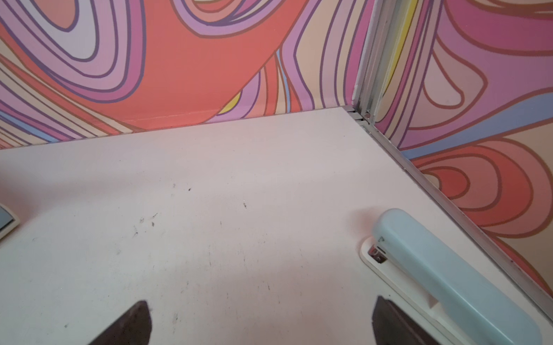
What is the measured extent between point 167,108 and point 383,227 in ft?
1.237

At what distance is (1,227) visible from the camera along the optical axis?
0.701ft

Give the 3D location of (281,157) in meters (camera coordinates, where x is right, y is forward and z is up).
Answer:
(0.006, 0.331, 0.019)

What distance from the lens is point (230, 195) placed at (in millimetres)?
278

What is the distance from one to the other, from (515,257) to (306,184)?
0.233 m

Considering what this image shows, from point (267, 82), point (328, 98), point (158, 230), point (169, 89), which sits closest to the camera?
point (158, 230)

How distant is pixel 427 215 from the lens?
0.259 meters

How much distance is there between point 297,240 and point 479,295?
0.135 metres

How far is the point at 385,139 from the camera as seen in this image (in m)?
0.416

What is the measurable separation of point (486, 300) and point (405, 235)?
56mm

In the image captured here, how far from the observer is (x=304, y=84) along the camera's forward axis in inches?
17.37

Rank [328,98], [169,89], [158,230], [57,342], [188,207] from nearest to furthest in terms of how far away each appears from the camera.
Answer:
[57,342] → [158,230] → [188,207] → [169,89] → [328,98]

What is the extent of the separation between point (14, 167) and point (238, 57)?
35.3 cm

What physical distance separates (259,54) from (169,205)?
0.268 m

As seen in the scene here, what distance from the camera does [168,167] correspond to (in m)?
0.313

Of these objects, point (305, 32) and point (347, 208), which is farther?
point (305, 32)

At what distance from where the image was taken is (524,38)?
0.236 meters

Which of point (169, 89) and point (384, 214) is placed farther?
point (169, 89)

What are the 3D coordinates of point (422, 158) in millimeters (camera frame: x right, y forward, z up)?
(223, 375, 20)

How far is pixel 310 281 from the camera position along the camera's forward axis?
0.204 metres

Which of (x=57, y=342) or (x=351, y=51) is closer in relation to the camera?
(x=57, y=342)

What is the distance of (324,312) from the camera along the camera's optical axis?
186 millimetres

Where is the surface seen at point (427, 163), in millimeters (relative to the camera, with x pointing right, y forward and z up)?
(225, 364, 12)
